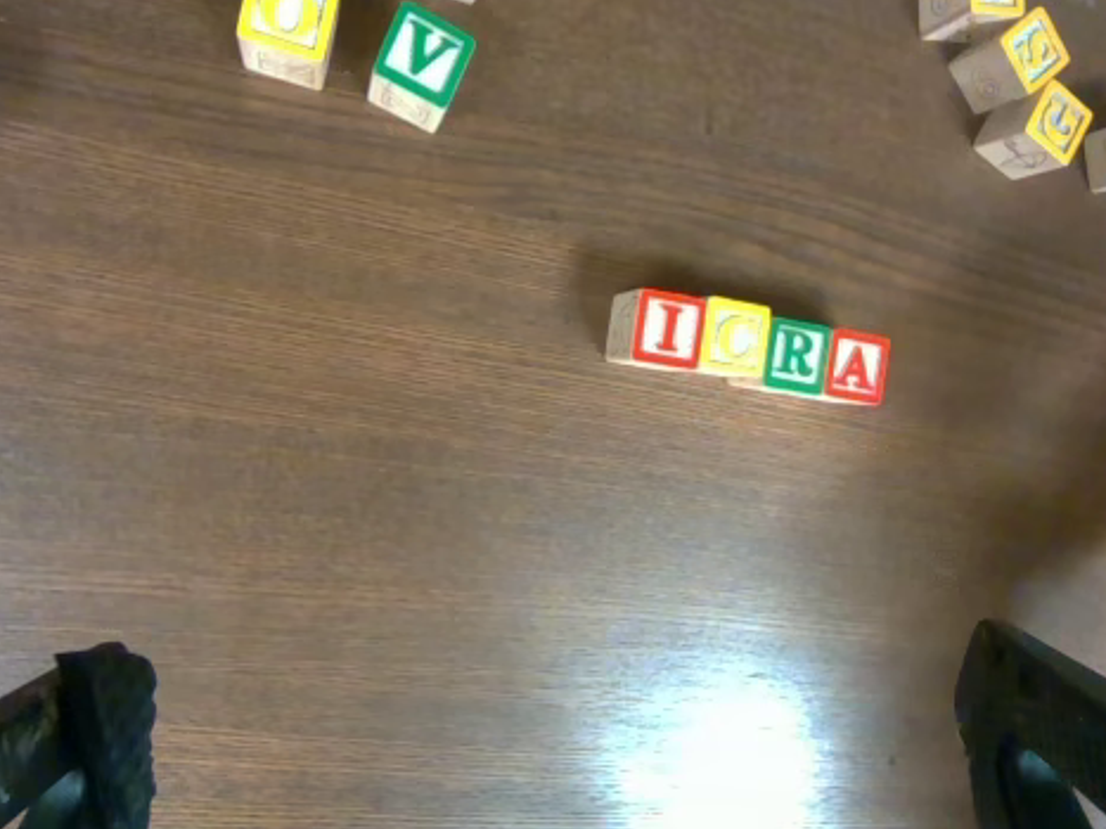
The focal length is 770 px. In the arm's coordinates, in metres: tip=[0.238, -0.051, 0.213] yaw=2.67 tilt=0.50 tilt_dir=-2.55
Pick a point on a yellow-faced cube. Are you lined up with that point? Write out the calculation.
Yellow-faced cube: pixel (732, 349)
Where the gripper would land: (383, 479)
Error right in the picture ≈ 0.140 m
Error up in the picture ≈ 0.055 m
Picture right, in the arm's axes = (cos(yaw), sin(yaw)) = (cos(2.67), sin(2.67)) = (-0.891, 0.454)
Picture up, in the arm's axes = (-sin(yaw), cos(yaw)) = (-0.454, -0.891)
Move = error right · picture right + error up · picture up = 0.140 · (-0.891, 0.454) + 0.055 · (-0.454, -0.891) = (-0.150, 0.015) m
Target = tip + move = (0.238, -0.051) + (-0.150, 0.015) = (0.088, -0.036) m
Length of the move = √((-0.150)² + 0.015²) = 0.151 m
Lined up (within 0.02 m)? 0.151 ≥ 0.02, so no
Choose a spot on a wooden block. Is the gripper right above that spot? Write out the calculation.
Wooden block: pixel (1007, 67)
Where the gripper would land: (383, 479)
Error right in the picture ≈ 0.279 m
Error up in the picture ≈ 0.190 m
Picture right, in the arm's axes = (cos(yaw), sin(yaw)) = (cos(2.67), sin(2.67)) = (-0.891, 0.454)
Picture up, in the arm's axes = (-sin(yaw), cos(yaw)) = (-0.454, -0.891)
Move = error right · picture right + error up · picture up = 0.279 · (-0.891, 0.454) + 0.190 · (-0.454, -0.891) = (-0.335, -0.043) m
Target = tip + move = (0.238, -0.051) + (-0.335, -0.043) = (-0.097, -0.094) m
Length of the move = √((-0.335)² + (-0.043)²) = 0.338 m
Lined up (within 0.02 m)? 0.338 ≥ 0.02, so no
